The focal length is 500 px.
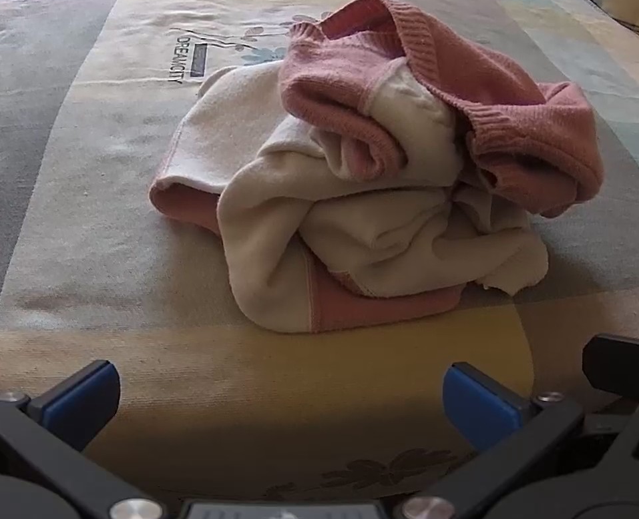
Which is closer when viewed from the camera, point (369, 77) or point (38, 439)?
point (38, 439)

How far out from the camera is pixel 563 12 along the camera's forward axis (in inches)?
29.06

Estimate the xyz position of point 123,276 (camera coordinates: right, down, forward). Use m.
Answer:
(-0.120, 0.011, 0.291)

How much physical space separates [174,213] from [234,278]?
0.07 m

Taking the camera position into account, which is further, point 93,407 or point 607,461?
point 93,407

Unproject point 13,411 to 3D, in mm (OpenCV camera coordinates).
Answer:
(-60, 31, 82)

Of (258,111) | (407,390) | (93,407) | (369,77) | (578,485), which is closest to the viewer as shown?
(578,485)

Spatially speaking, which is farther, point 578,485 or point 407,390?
point 407,390

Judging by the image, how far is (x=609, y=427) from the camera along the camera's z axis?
0.09 m

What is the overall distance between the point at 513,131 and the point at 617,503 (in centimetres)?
20.8

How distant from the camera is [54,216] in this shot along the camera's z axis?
1.041 ft

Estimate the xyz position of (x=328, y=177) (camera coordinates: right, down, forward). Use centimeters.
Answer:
(0.5, -4.4, 26.4)

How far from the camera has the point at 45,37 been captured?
48.2 centimetres

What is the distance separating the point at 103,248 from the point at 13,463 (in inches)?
9.85

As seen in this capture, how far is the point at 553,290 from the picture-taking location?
0.33 metres

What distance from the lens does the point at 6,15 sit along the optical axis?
523mm

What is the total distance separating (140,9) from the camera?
1.765 feet

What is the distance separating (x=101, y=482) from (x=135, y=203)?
11.47 inches

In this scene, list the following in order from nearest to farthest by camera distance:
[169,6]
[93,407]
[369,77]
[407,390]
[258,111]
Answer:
[93,407] → [369,77] → [407,390] → [258,111] → [169,6]

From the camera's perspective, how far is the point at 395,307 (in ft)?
0.97

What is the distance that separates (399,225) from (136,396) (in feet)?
0.56

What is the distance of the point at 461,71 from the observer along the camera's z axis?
0.863ft

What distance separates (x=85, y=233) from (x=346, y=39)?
0.21 metres
